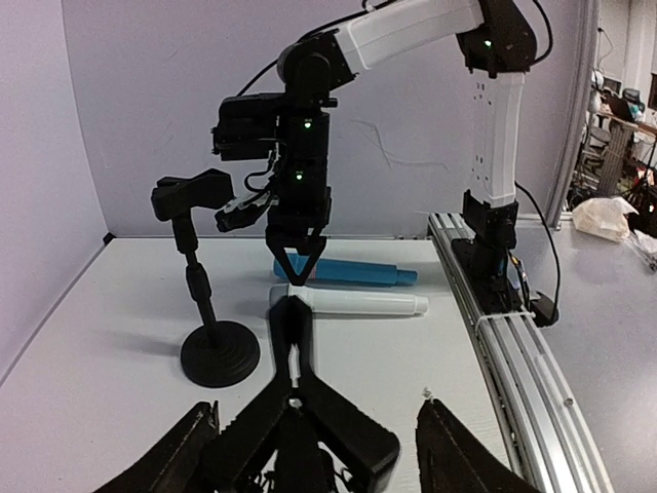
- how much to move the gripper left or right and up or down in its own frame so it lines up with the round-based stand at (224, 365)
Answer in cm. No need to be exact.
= left: 12, down: 23
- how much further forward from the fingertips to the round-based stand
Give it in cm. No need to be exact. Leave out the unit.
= 25
